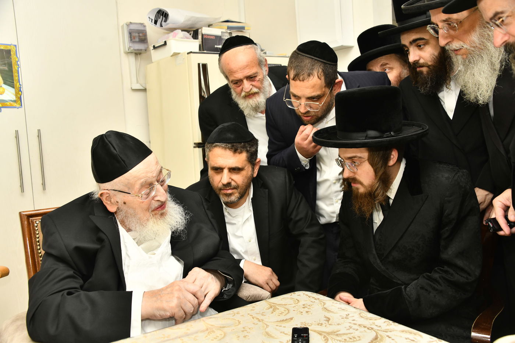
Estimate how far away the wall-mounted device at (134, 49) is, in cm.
294.1
